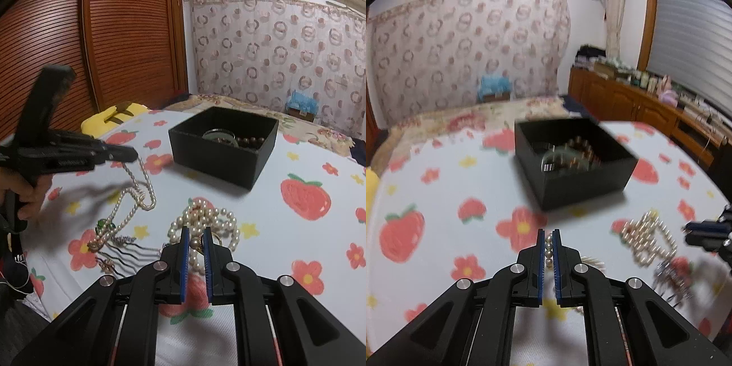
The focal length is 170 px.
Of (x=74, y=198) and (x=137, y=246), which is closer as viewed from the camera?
(x=137, y=246)

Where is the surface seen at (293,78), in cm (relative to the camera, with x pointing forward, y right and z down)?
(138.3, 119.4, -120.2)

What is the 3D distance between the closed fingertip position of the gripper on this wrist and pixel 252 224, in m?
0.079

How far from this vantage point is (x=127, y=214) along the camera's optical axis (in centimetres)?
20.5

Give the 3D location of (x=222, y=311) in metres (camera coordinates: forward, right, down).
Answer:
(0.112, 0.031, 0.107)

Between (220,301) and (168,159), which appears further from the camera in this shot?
(168,159)

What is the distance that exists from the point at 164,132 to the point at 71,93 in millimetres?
736

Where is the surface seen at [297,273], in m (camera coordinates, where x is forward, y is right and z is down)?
(0.121, 0.107, 0.086)

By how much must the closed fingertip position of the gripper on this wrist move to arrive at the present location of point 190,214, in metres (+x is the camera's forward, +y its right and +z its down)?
(0.054, -0.003, -0.008)

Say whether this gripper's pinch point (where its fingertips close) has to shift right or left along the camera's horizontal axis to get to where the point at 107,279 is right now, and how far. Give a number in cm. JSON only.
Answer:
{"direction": "left", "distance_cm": 4.6}

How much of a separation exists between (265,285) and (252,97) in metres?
2.238

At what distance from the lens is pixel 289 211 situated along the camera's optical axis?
176mm

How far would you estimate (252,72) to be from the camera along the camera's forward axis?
5.335 ft

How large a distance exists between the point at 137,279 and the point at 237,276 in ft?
0.145

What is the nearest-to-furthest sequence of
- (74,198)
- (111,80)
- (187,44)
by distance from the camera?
(74,198), (111,80), (187,44)

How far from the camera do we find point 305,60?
115.9 centimetres

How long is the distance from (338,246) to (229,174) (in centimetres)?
16.6

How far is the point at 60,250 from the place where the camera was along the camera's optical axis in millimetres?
171

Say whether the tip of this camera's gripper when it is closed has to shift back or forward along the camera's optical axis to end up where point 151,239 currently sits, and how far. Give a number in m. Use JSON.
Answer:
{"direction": "forward", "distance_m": 0.049}

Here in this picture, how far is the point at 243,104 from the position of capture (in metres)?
1.287

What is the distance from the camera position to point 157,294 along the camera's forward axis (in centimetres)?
6.2

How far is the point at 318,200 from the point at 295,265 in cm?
10.5

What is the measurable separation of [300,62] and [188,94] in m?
1.336

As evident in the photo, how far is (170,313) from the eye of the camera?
116mm

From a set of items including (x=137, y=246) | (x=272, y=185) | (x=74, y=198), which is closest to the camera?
(x=137, y=246)

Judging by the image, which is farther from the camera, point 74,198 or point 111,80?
point 111,80

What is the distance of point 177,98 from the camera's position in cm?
127.1
